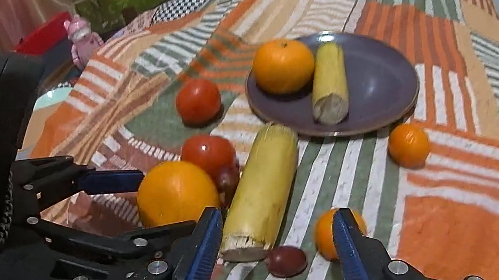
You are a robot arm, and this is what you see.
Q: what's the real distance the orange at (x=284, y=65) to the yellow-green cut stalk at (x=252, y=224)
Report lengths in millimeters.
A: Approximately 167 millimeters.
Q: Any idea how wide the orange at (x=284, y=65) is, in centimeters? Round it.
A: Approximately 7 centimeters.
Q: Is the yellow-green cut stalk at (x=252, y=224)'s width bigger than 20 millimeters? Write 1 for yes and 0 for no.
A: 1
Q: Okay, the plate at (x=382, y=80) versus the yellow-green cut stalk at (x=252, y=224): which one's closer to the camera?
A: The yellow-green cut stalk.
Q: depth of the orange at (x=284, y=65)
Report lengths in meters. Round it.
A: Approximately 0.27 meters.
